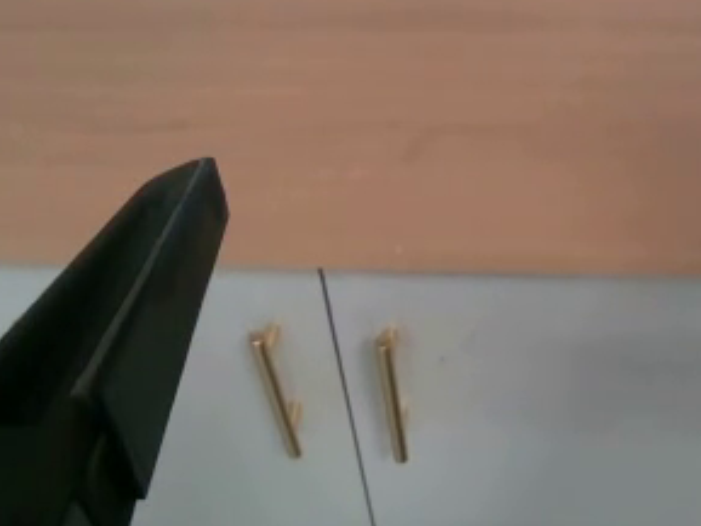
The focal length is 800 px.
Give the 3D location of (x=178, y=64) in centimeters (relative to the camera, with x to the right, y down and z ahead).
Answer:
(-12.8, -15.2, 60.9)

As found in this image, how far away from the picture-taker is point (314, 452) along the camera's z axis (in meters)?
0.680

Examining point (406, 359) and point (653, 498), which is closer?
point (406, 359)

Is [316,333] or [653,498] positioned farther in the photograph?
[653,498]

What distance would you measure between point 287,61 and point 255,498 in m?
0.421

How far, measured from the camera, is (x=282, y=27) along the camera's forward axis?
63.2 cm

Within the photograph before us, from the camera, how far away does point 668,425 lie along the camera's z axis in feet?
1.907

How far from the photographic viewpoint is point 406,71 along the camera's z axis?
571 mm

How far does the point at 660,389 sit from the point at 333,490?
33.3 cm

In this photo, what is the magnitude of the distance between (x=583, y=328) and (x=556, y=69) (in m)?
0.197

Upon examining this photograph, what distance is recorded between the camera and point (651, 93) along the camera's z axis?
52.6 centimetres

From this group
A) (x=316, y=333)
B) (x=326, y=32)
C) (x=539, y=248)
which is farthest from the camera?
(x=326, y=32)

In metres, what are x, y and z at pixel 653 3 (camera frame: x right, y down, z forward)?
(0.250, -0.215, 0.608)

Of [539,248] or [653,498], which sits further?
[653,498]

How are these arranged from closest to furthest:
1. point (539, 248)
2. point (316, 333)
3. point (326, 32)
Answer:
point (539, 248)
point (316, 333)
point (326, 32)

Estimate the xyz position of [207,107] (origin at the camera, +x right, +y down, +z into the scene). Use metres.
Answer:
(-0.098, -0.110, 0.564)

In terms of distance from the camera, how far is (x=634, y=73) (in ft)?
1.775

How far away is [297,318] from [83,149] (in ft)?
0.603

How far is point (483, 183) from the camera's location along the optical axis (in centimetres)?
47.9

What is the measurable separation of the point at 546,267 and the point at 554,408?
0.179m

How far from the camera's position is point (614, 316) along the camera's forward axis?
47.0 centimetres

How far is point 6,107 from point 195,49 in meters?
0.139

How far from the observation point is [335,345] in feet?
1.772
